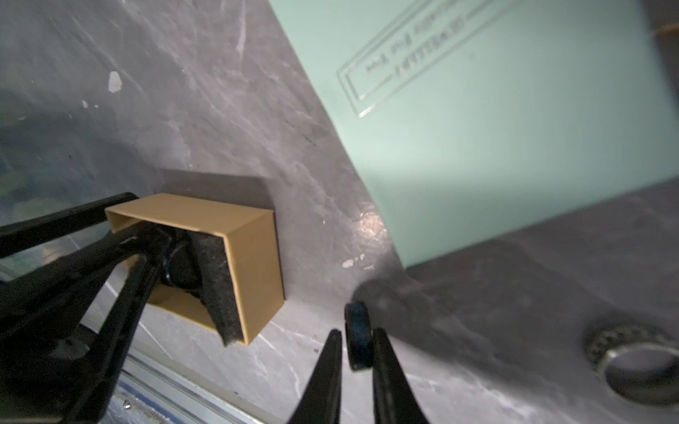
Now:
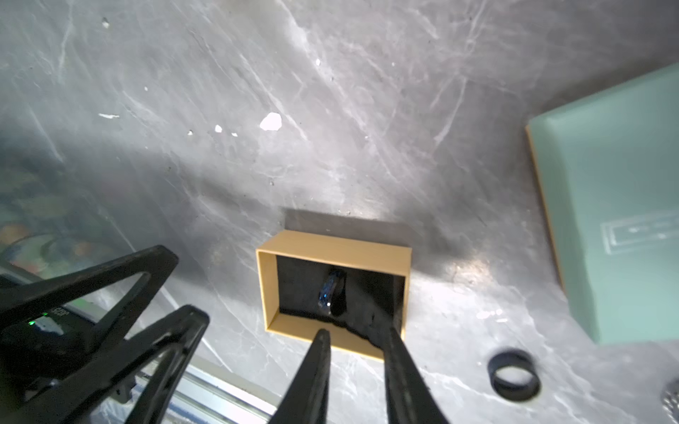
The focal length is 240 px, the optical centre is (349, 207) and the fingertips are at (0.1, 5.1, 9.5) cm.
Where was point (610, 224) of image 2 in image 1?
[342, 69]
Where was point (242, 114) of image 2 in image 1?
[94, 82]
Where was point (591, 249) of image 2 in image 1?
[337, 120]
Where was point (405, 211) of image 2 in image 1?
[240, 149]
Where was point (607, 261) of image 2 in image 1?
[360, 131]
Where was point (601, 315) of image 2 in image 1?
[390, 227]
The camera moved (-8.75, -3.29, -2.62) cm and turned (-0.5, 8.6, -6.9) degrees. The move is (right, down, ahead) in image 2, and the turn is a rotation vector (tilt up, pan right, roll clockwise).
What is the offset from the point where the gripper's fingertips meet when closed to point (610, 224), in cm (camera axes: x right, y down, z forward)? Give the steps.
Same point in image 1: (342, 69)
Lens distortion: small
With the camera's turn undone = (342, 69) rotated by (0.5, -8.6, 6.9) degrees = (323, 63)
Parallax in x = 323 - 610 = -287 px
Pixels from centre = 323 - 349 = -26 px
Depth = (focal length · move right - pixels from centre · move ahead) / parallax = (240 · (-8.75) - (-26) · (-2.62)) / (-287) = (-2100 - 68.12) / (-287) = -2168.12 / (-287) = 7.6 cm
Right of the camera = (x - centre x) · depth / focal length = (610 - 349) · 7.6 / 240 = 8.3 cm
Down from the camera = (y - centre y) · depth / focal length = (224 - 207) · 7.6 / 240 = 0.5 cm
Offset = (right, down, depth) - fingertips = (8.3, 0.5, 7.6) - (0.1, 5.1, 9.5) = (8.2, -4.6, -1.9) cm
Between the fingers? no
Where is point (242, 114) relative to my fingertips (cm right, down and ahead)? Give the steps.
Same point in image 1: (94, 82)
Lens distortion: small
With the camera's turn undone = (94, 82) rotated by (0.5, -8.6, 6.9) degrees = (23, 16)
Parallax in x = 23 - 242 = -219 px
Pixels from centre = 23 - 349 = -326 px
Depth = (focal length · move right - pixels from centre · move ahead) / parallax = (240 · (-8.75) - (-326) · (-2.62)) / (-219) = (-2100 - 854.12) / (-219) = -2954.12 / (-219) = 13.5 cm
Right of the camera ≈ -6.0 cm
Down from the camera ≈ -4.9 cm
Offset = (right, down, depth) - fingertips = (-6.0, -4.9, 13.5) - (0.1, 5.1, 9.5) = (-6.1, -10.0, 4.0) cm
Between the fingers? no
